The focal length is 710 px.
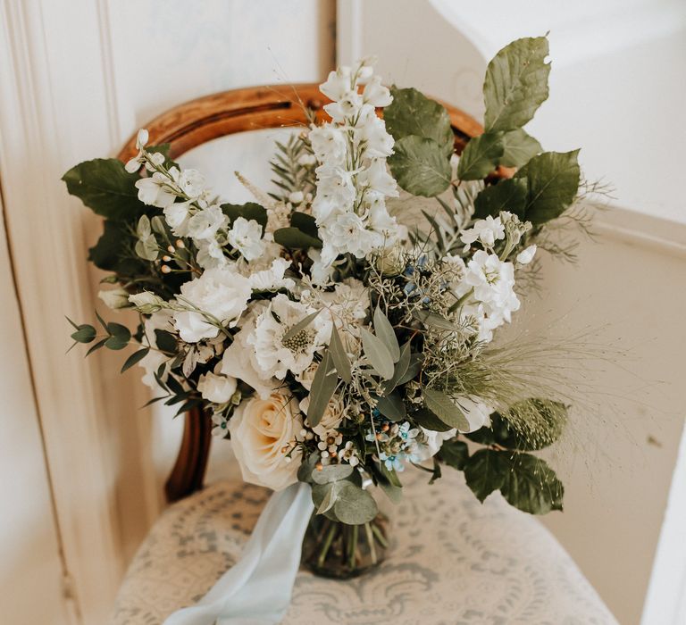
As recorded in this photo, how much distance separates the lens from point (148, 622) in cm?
75

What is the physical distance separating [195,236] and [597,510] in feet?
2.15

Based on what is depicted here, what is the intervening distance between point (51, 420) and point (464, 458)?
0.51m

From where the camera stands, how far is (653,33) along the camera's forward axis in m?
1.17

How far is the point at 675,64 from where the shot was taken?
113 cm

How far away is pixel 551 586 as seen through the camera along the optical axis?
0.77 meters

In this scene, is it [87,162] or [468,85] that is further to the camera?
[468,85]

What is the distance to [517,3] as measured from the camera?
1.01 meters

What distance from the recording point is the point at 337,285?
25.3 inches

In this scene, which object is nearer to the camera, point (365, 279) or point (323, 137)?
point (323, 137)

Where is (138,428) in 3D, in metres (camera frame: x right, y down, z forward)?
(-0.28, 0.16, 0.96)

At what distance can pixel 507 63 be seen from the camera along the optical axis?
67 cm

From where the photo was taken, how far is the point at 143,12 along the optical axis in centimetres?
81

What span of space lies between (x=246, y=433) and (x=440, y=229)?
0.29 metres

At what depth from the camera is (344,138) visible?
21.8 inches

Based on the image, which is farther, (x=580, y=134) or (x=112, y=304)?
(x=580, y=134)

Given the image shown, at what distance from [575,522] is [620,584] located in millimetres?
93

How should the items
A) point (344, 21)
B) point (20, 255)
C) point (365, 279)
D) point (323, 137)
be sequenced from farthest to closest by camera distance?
point (344, 21), point (20, 255), point (365, 279), point (323, 137)

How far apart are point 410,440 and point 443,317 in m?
0.13

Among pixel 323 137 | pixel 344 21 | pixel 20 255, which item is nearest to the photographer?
pixel 323 137

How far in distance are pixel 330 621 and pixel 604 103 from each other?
31.5 inches

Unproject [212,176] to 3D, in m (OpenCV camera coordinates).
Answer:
(-0.17, -0.18, 0.93)

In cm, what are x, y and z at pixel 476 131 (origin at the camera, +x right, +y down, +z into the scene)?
(16, -22, 85)
